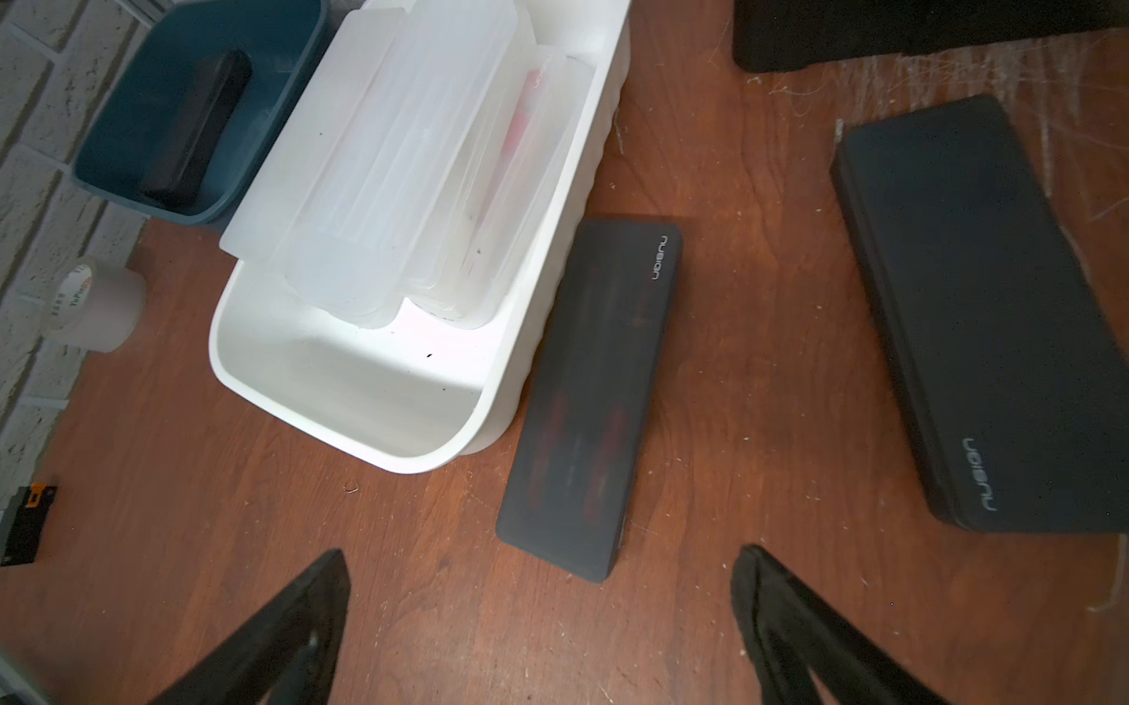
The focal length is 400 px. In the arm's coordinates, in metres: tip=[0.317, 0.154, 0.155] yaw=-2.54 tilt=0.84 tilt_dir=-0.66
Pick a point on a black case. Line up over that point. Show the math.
Black case: at (562, 512)
Spot straight below the gripper: (621, 527)
Gap right in the picture ≈ -0.032 m
Gap up in the picture ≈ 0.006 m
Picture right, in the arm's axes = (cos(yaw), sin(yaw)) = (cos(-2.54), sin(-2.54)) = (-0.824, -0.566)
Picture up, in the arm's axes = (-sin(yaw), cos(yaw)) = (0.566, -0.824)
Move = gap right × picture right + gap up × picture up = -0.032 × (-0.824, -0.566) + 0.006 × (0.566, -0.824) = (0.030, 0.013) m
Target = tip + move = (0.317, 0.154) + (0.030, 0.013) = (0.347, 0.167) m
Distance to move = √(0.030² + 0.013²) = 0.033 m
Lined up before the move (within 0.02 m)? 0.033 ≥ 0.02, so no
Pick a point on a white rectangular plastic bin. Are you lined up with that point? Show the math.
White rectangular plastic bin: at (406, 392)
Spot straight below the gripper: (621, 527)
Gap right in the picture ≈ -0.158 m
Gap up in the picture ≈ 0.081 m
Picture right, in the arm's axes = (cos(yaw), sin(yaw)) = (cos(-2.54), sin(-2.54)) = (-0.824, -0.566)
Picture up, in the arm's axes = (-sin(yaw), cos(yaw)) = (0.566, -0.824)
Move = gap right × picture right + gap up × picture up = -0.158 × (-0.824, -0.566) + 0.081 × (0.566, -0.824) = (0.176, 0.023) m
Target = tip + move = (0.317, 0.154) + (0.176, 0.023) = (0.493, 0.177) m
Distance to move = √(0.176² + 0.023²) = 0.177 m
Lined up (within 0.02 m)? 0.177 ≥ 0.02, so no
